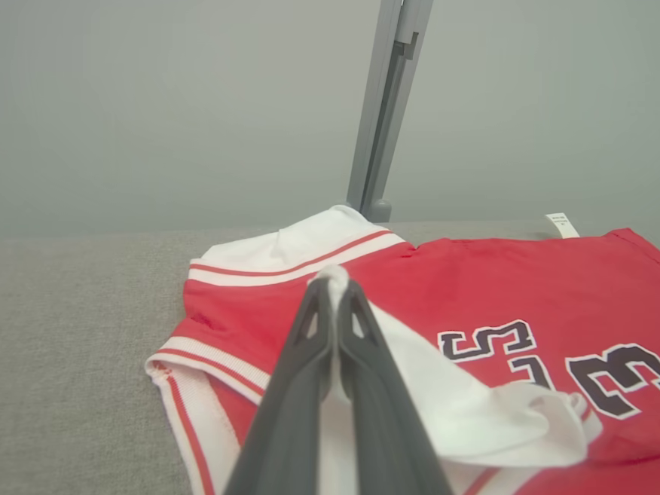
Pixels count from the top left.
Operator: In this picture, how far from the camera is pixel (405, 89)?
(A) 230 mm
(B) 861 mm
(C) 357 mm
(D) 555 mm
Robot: (D) 555 mm
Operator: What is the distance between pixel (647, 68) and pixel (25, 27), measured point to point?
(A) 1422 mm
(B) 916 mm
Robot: (B) 916 mm
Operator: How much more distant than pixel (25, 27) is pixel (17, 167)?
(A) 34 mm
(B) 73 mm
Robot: (B) 73 mm
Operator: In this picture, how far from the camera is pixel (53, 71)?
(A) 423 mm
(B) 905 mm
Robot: (A) 423 mm
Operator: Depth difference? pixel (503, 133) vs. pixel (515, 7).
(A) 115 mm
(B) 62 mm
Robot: (A) 115 mm
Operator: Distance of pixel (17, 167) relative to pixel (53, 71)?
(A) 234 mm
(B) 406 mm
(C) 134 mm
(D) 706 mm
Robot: (C) 134 mm
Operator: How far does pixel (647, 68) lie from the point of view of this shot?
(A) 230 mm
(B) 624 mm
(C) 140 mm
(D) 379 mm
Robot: (B) 624 mm
